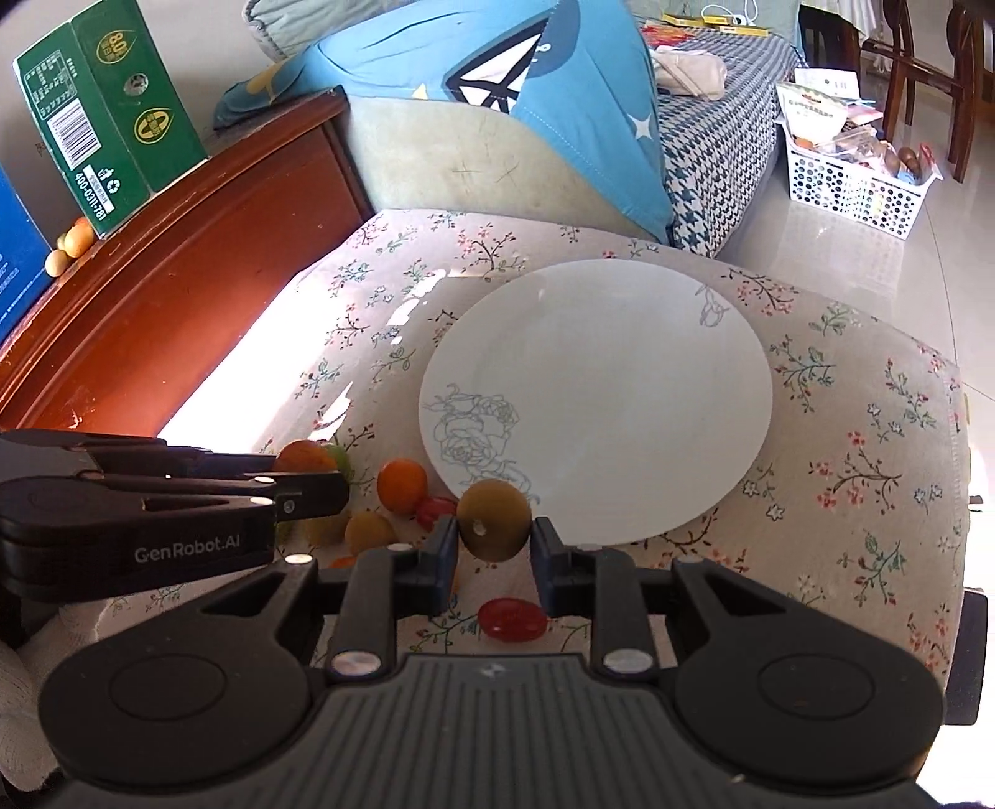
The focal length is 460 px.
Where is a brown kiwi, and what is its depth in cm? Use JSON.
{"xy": [494, 519], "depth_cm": 14.0}
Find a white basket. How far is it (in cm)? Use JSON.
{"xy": [852, 186], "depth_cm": 72.5}
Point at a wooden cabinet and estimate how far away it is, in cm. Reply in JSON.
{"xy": [174, 298], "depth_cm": 33.6}
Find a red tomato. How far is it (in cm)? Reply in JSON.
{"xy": [512, 620], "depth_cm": 18.7}
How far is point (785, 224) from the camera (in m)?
0.873
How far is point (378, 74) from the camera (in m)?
0.329
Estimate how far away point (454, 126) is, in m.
0.343
